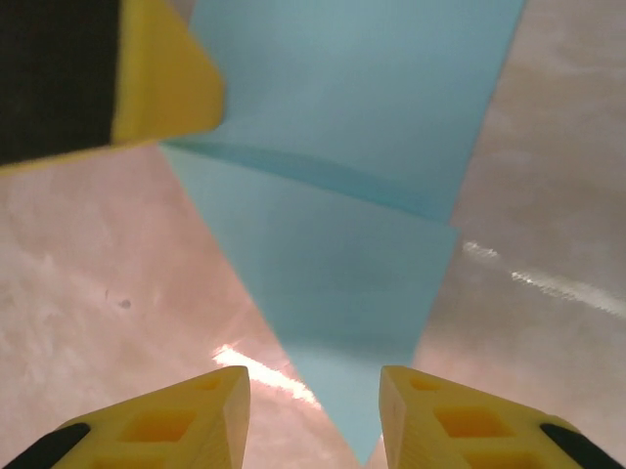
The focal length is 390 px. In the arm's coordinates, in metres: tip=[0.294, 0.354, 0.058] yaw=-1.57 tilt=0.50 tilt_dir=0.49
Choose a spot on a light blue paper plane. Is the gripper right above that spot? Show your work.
Light blue paper plane: at (342, 271)
Spot straight below the gripper: (347, 333)
Gap right in the image ≈ -0.001 m
Gap up in the image ≈ 0.023 m
Image right, in the arm's axes = (cos(yaw), sin(yaw)) = (cos(-1.57), sin(-1.57)) = (0.001, -1.000)
Image up, in the arm's axes = (-sin(yaw), cos(yaw)) = (1.000, 0.001)
Move = gap right × image right + gap up × image up = -0.001 × (0.001, -1.000) + 0.023 × (1.000, 0.001) = (0.023, 0.001) m
Target = tip + move = (0.294, 0.354) + (0.023, 0.001) = (0.317, 0.355) m
Distance to move = √(0.023² + 0.001²) = 0.023 m
Lined up (within 0.02 m)? 0.023 ≥ 0.02, so no
